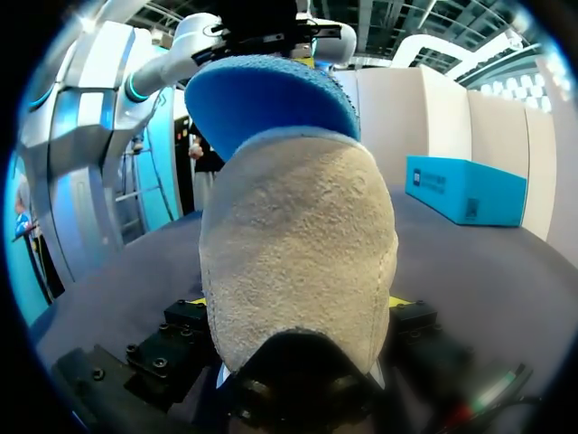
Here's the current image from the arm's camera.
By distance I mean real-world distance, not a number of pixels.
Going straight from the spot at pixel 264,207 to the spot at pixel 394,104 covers 193 cm.
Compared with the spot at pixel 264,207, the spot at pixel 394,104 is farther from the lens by 132 cm.
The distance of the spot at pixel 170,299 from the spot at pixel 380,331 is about 18 cm.
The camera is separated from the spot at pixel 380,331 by 6 cm.
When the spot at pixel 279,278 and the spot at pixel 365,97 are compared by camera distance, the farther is the spot at pixel 365,97.
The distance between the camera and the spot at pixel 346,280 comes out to 5 cm.
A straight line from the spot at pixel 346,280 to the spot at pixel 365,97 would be 203 cm long.
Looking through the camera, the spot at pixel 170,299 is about 14 cm away.
